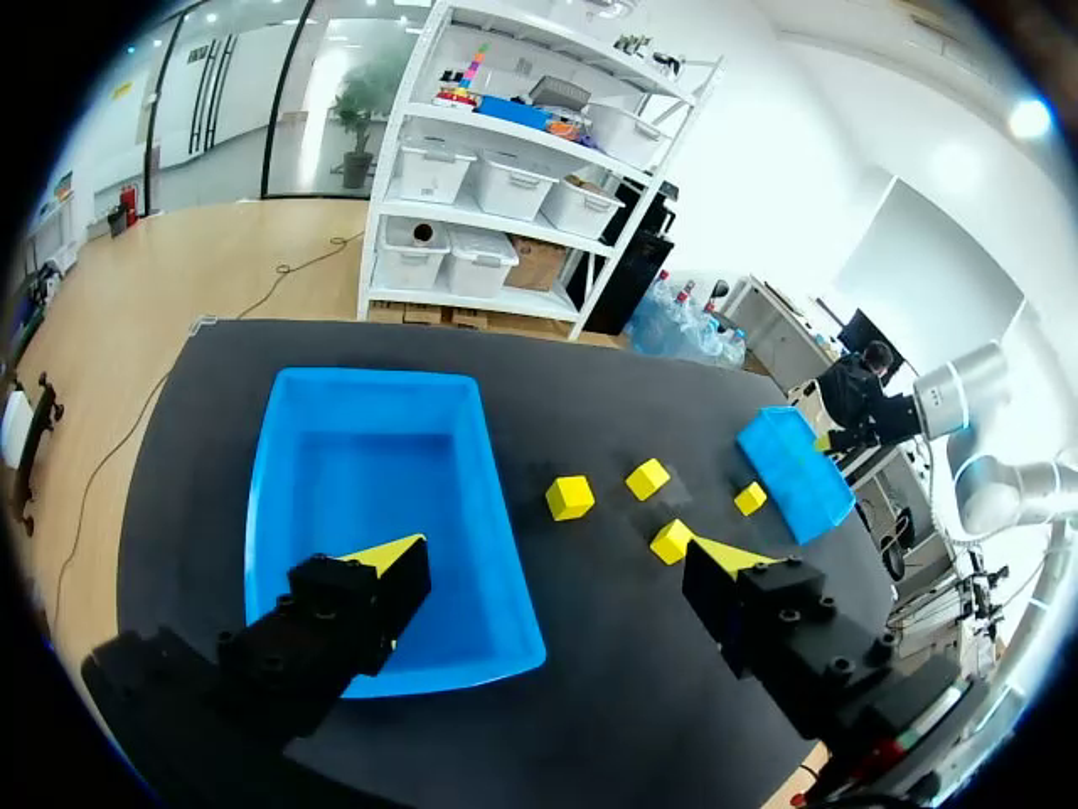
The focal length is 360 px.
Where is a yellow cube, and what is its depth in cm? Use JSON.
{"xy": [570, 498], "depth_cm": 30.6}
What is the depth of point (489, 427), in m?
0.360
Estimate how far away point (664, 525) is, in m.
0.364
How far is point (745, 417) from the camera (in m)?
0.622
